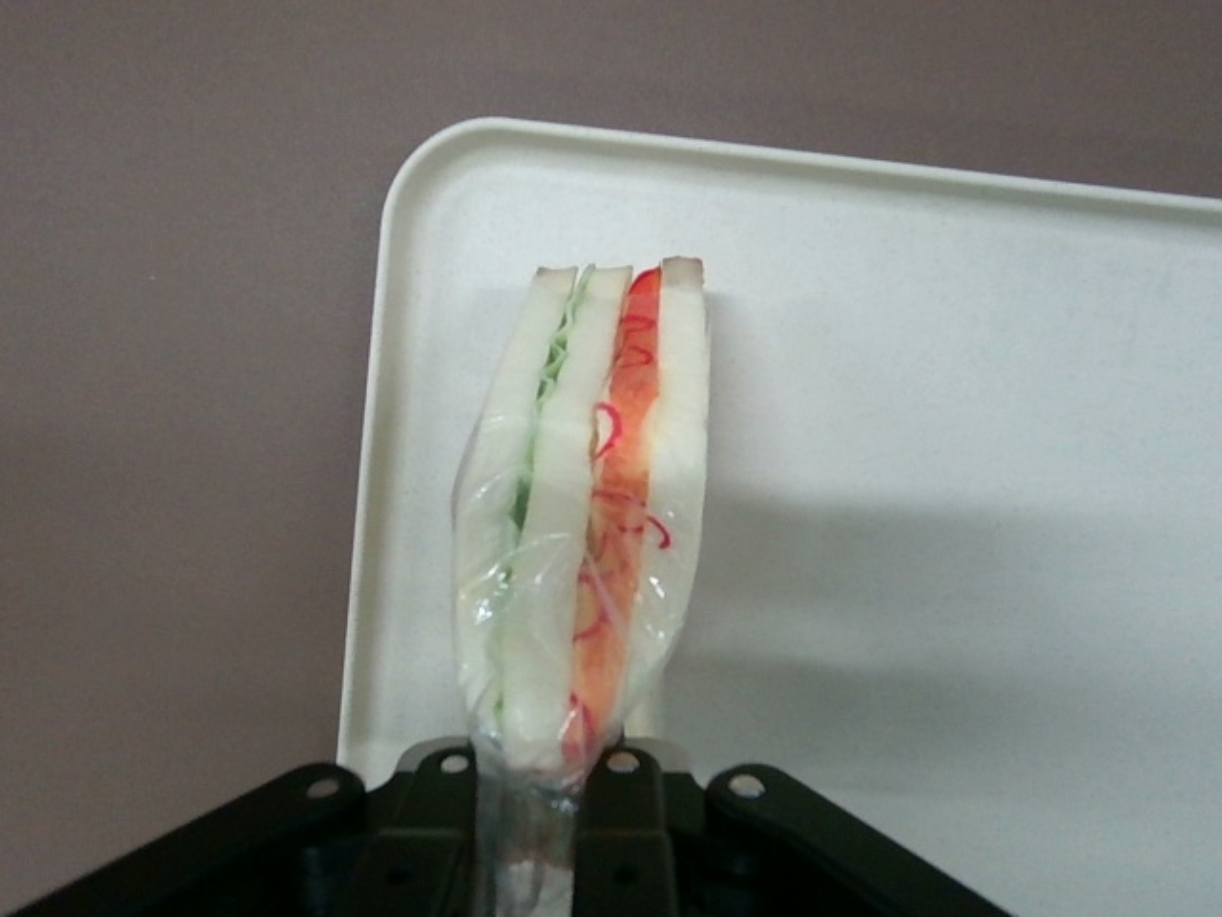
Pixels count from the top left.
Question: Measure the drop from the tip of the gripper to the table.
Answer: About 8.1 cm.

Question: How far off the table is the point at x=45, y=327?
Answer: About 0.0 cm.

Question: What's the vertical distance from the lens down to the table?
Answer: About 23.5 cm.

